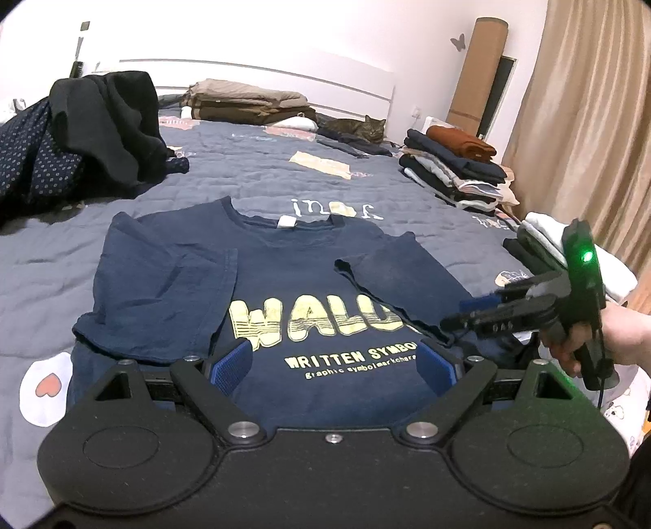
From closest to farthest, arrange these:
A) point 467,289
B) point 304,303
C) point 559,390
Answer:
point 559,390
point 304,303
point 467,289

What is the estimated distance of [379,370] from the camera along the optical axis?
0.864 feet

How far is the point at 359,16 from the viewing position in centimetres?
145.8

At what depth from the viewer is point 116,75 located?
367mm

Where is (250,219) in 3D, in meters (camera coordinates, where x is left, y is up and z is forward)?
(0.130, 0.076, 0.457)

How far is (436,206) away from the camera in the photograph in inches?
32.86

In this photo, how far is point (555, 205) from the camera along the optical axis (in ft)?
4.504

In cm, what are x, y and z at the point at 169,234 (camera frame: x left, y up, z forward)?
(20.8, 4.3, 34.3)

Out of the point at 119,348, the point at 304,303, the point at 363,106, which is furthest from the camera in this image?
the point at 363,106

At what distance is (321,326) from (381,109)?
76.55 inches

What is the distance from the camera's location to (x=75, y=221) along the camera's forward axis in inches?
12.73

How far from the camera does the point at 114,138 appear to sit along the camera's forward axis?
0.390 meters

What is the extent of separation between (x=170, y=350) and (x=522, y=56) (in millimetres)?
2432

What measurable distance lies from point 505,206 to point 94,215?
77.88 inches

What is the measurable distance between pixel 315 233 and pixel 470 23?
99.93 inches

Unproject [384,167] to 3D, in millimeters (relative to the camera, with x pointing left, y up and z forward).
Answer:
(-199, 404, 1157)

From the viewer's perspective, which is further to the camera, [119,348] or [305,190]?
[305,190]

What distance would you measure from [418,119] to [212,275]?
218.4 cm

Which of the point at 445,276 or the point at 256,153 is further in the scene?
the point at 256,153

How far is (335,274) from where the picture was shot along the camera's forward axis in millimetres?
389

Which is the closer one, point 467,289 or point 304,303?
point 304,303

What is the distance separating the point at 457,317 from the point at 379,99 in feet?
6.287

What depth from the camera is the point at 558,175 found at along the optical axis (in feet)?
4.334
